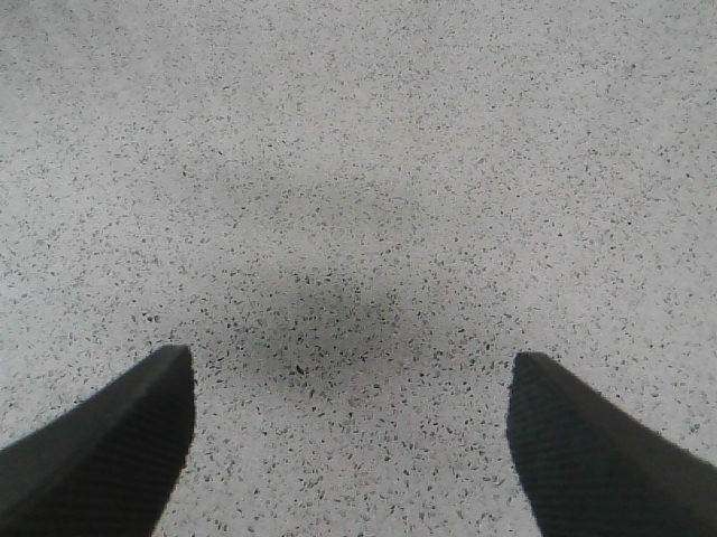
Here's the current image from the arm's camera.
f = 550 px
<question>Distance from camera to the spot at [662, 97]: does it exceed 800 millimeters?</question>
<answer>No</answer>
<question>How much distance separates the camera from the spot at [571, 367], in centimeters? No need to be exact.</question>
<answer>Its depth is about 28 centimeters.</answer>
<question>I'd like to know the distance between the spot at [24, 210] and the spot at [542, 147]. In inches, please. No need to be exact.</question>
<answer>approx 12 inches</answer>
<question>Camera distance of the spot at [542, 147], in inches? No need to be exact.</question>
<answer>About 13 inches from the camera.</answer>
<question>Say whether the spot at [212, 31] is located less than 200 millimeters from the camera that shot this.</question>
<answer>No</answer>
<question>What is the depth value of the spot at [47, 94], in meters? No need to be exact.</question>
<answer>Close to 0.36 meters.</answer>
